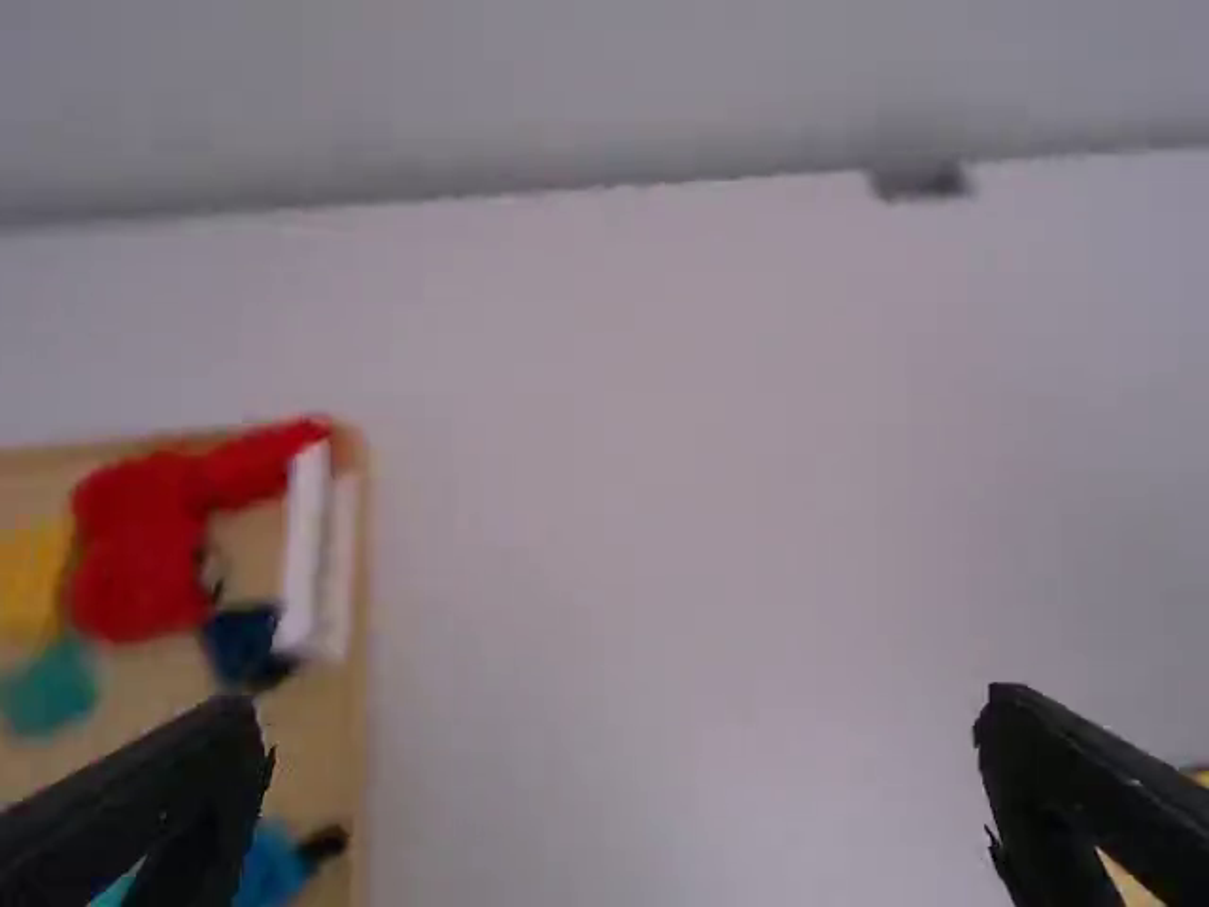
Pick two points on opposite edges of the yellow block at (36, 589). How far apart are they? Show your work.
Real size ≈ 6.0 cm
Edge pixels: (36, 524), (36, 645)
Size in the image = 645 − 524 = 121 px
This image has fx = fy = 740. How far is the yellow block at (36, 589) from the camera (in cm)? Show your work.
Depth = focal length × real size ÷ size in the image = 740 × 6.0 ÷ 121 = 36.7 cm
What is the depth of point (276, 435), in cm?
37.4
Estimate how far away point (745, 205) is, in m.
0.48
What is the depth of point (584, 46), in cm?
42.3
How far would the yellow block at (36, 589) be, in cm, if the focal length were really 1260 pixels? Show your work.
Depth = focal length × real size ÷ size in the image = 1260 × 6.0 ÷ 121 = 62.5 cm
